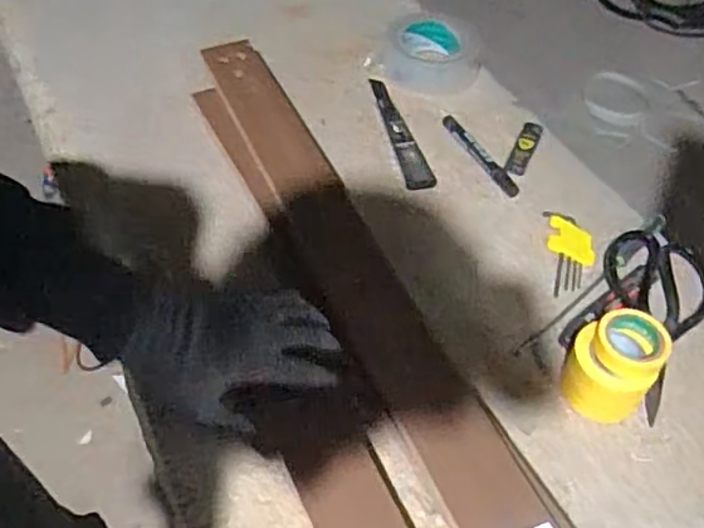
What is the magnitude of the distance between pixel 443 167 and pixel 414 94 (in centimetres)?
12.5

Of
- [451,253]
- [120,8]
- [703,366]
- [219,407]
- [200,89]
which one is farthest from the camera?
[120,8]

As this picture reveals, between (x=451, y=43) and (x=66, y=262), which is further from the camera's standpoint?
(x=451, y=43)

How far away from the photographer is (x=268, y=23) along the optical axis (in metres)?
0.943

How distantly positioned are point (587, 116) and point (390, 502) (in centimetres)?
185.9

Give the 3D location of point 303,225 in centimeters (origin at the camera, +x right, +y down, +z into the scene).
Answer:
(-4.3, -3.5, 63.9)

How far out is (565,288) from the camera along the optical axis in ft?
2.110

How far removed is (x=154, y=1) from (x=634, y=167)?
1.598 meters

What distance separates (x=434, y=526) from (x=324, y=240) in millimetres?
254

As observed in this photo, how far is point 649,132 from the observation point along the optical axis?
6.821 feet

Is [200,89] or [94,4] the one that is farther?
[94,4]

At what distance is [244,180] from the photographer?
27.75 inches

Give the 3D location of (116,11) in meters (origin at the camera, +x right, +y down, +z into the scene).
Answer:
(-0.350, -0.375, 1.067)

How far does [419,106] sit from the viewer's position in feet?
2.690

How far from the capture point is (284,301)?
55.6 cm

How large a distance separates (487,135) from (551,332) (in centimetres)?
26.1

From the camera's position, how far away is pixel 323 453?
21.18 inches

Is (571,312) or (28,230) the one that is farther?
(571,312)

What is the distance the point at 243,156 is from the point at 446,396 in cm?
34.3

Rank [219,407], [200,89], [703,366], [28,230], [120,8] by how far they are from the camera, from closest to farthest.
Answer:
[28,230] < [219,407] < [703,366] < [200,89] < [120,8]

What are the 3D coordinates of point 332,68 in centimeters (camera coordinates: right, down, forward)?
(-2.4, -24.3, 87.6)

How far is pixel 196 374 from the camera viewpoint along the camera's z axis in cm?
51.7

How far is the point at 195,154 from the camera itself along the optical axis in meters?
0.750
